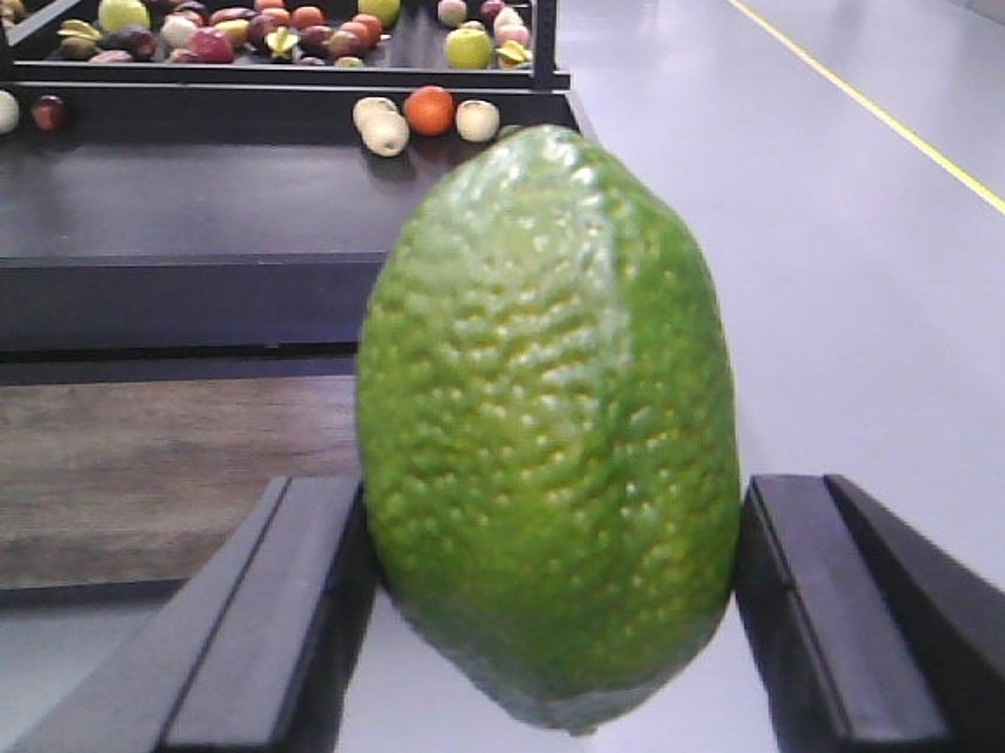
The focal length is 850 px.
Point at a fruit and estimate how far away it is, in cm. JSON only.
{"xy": [546, 397], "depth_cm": 10.5}
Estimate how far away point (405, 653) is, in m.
1.444
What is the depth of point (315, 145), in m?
1.558
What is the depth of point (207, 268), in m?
1.038
